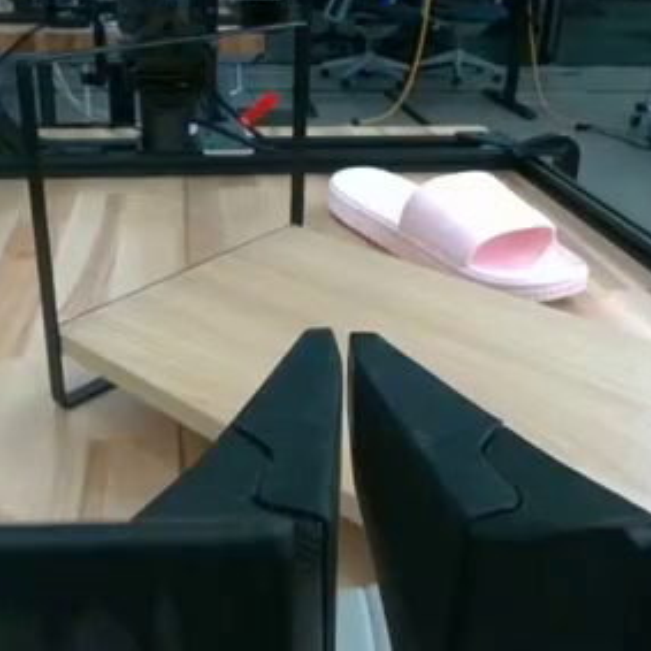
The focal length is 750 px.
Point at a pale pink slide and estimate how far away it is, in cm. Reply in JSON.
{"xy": [454, 224], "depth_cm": 53.1}
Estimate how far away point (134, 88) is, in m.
0.743
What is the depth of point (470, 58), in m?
4.945
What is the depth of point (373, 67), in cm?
506.9
